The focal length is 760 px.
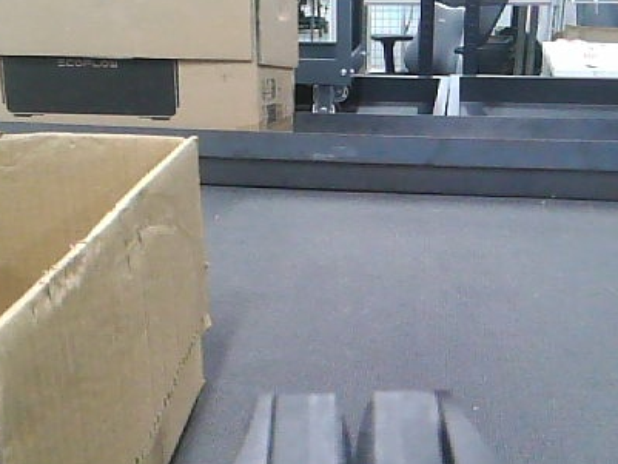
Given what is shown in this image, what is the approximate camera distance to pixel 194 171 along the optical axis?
19.90 inches

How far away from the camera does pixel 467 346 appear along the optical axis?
0.632m

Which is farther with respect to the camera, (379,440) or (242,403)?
(242,403)

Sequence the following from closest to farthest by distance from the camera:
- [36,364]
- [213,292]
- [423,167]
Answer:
[36,364] < [213,292] < [423,167]

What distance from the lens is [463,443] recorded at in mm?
96

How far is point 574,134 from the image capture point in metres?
1.163

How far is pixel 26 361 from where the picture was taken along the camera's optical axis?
0.277m

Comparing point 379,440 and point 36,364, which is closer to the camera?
point 379,440

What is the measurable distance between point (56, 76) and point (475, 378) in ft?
2.483

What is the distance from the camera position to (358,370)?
603 mm

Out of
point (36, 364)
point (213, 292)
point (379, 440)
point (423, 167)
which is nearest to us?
point (379, 440)

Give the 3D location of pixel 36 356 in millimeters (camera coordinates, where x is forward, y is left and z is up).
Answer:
(285, 99, -46)

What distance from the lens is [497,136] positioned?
1178 millimetres

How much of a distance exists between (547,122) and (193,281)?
81.5 cm

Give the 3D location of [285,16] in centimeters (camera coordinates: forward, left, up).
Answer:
(111.3, 3.3, 31.3)

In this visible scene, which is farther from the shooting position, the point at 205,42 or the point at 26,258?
the point at 205,42

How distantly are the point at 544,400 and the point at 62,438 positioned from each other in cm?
37.0

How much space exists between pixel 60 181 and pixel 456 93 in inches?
49.93

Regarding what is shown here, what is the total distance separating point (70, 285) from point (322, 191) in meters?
0.677

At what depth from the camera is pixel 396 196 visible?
956 millimetres

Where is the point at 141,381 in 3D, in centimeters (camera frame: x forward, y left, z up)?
(41.1, 8.9, -8.0)

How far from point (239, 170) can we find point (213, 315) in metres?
0.351

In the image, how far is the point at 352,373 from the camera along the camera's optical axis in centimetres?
59.9
